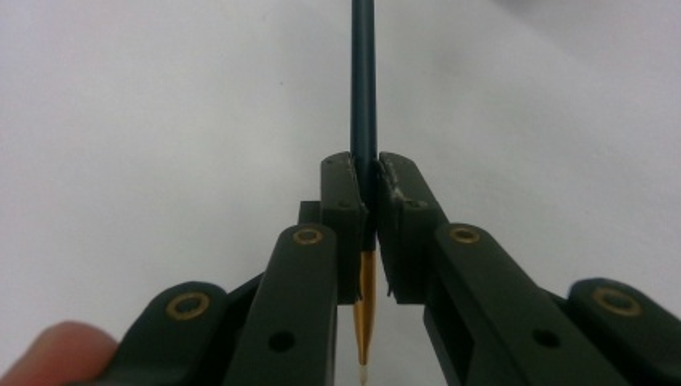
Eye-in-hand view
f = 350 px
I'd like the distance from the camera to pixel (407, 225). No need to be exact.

~8cm

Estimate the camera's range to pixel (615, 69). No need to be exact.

~15cm

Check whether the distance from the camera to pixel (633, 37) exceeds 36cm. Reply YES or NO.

NO

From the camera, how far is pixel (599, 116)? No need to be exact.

~15cm

